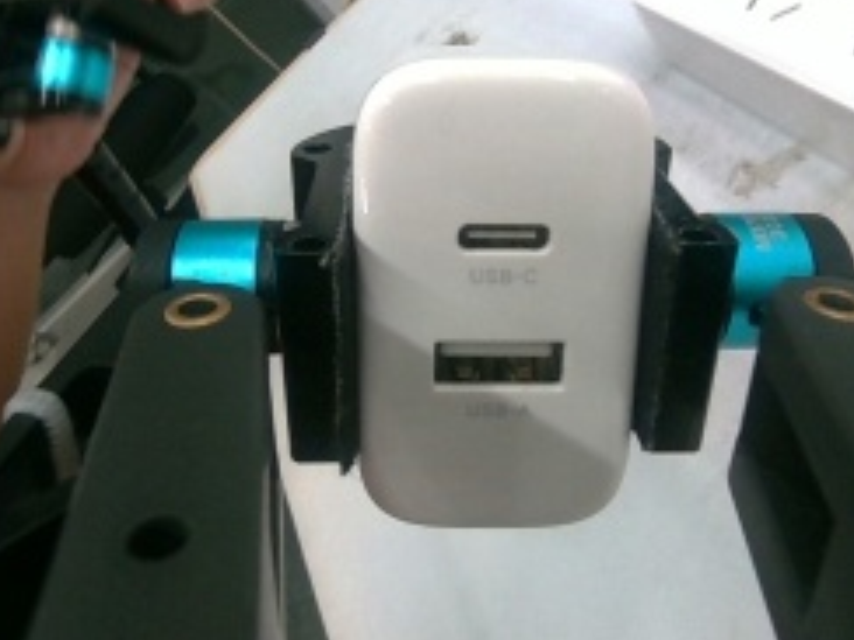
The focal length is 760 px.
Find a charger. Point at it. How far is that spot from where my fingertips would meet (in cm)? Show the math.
Where the fingertips would meet: at (472, 270), depth ≈ 11.2 cm
Charger: at (502, 148), depth ≈ 8.7 cm
Ahead = object depth - fingertip depth = 8.7 - 11.2 = -2.5 cm
Right of the fingertips ≈ 0.1 cm
Down from the fingertips ≈ -1.5 cm
Distance = √(ahead² + right² + down²) = √((-2.5)² + 0.1² + (-1.5)²) = 2.9 cm
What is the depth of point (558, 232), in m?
0.088
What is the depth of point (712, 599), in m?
0.152
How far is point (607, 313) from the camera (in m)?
0.090
